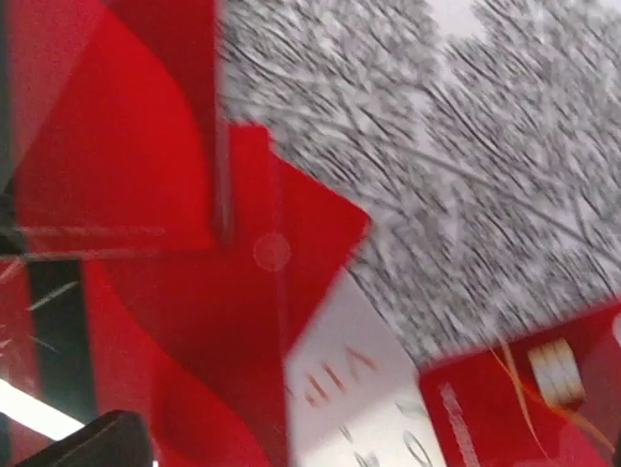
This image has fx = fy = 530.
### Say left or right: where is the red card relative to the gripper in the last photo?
Right

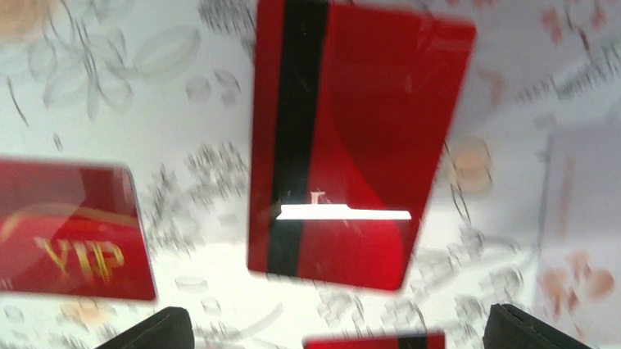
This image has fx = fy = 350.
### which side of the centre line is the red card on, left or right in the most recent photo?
Left

